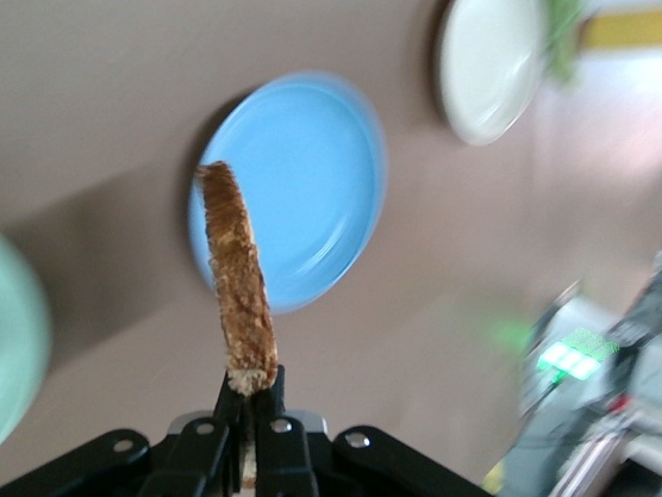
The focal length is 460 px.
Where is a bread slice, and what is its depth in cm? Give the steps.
Pixel: (238, 279)
Edges: (214, 282), (262, 274)
Apparent span = √((262 - 214)² + (282 - 274)²) = 49 px
True span ≈ 1.5 cm
Distance from the camera = focal length × true span / apparent span = 460 × 1.5 / 49 = 14.1 cm
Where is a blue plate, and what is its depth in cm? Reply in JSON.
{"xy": [311, 182], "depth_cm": 42.4}
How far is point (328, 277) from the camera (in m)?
0.450
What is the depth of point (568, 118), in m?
0.730
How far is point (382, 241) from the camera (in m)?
0.517
